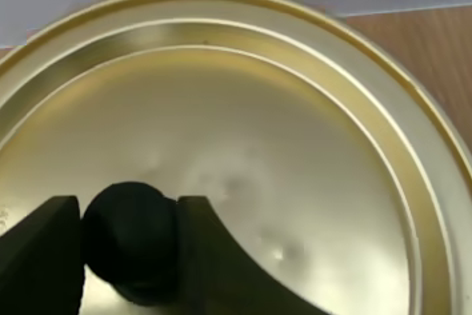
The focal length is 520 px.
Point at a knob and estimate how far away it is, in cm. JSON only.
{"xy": [131, 250], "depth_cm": 11.6}
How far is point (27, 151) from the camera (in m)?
0.19
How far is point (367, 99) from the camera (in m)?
0.16
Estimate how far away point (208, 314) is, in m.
0.06
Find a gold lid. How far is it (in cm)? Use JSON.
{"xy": [283, 168], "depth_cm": 16.4}
